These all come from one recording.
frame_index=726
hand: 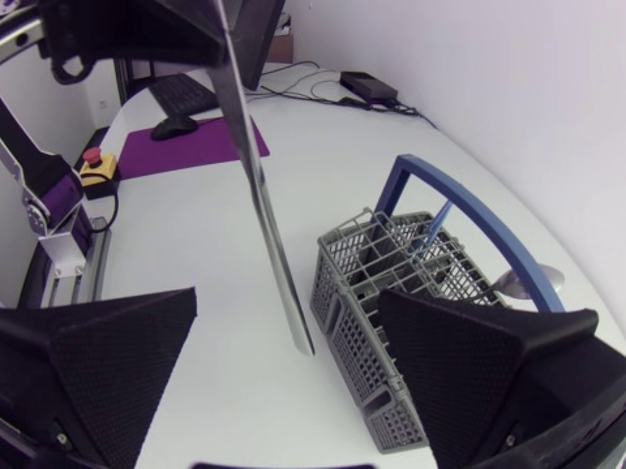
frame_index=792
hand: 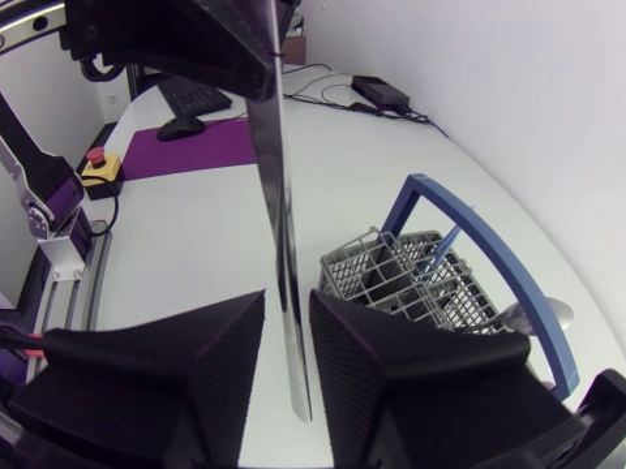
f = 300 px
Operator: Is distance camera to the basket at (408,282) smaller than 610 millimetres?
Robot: yes
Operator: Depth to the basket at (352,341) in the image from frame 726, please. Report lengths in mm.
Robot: 256
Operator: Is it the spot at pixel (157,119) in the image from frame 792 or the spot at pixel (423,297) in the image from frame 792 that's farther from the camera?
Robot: spot at pixel (157,119) in the image from frame 792
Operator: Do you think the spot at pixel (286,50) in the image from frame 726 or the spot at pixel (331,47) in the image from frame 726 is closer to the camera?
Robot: spot at pixel (331,47) in the image from frame 726
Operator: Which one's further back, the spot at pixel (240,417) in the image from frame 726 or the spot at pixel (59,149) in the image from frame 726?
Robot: spot at pixel (59,149) in the image from frame 726
